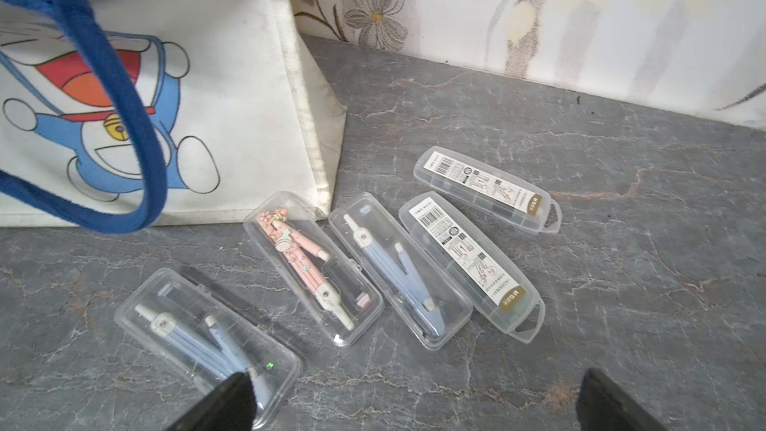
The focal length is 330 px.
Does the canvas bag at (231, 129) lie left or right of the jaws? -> left
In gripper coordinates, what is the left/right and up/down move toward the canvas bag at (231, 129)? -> left by 5.6 inches / up by 1.0 inches
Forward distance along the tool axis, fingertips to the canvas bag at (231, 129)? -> 7.6 inches
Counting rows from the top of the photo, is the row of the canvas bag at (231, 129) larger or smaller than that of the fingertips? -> smaller
